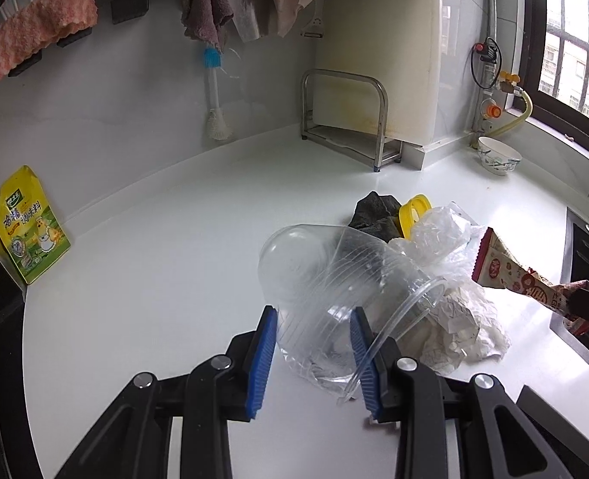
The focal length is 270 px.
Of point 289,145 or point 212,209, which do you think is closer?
point 212,209

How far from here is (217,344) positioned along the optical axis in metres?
0.224

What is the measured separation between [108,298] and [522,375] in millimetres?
475

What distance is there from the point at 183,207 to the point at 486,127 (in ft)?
2.294

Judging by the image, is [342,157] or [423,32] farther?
[342,157]

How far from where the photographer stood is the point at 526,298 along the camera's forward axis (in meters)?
0.225

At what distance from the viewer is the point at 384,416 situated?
0.060 m

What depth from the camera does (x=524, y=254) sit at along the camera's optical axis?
0.919 feet

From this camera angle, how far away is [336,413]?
0.172 metres

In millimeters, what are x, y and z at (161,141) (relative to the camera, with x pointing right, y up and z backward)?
(-238, 172, -401)

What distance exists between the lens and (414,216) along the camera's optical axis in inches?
10.40

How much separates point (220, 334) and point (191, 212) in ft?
0.714

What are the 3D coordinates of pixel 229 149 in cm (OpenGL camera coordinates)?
(-13.0, 17.7, -48.7)

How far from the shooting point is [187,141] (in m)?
0.433

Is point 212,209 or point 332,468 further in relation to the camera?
point 212,209

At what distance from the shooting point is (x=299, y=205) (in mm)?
378

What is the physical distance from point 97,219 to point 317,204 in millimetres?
390

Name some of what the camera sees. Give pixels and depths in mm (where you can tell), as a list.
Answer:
- steel rack (344,118): 460 mm
- ribbed transparent cup (348,286)
- yellow lid (413,213)
- dark grey wad (374,215)
- yellow seasoning pouch (30,226)
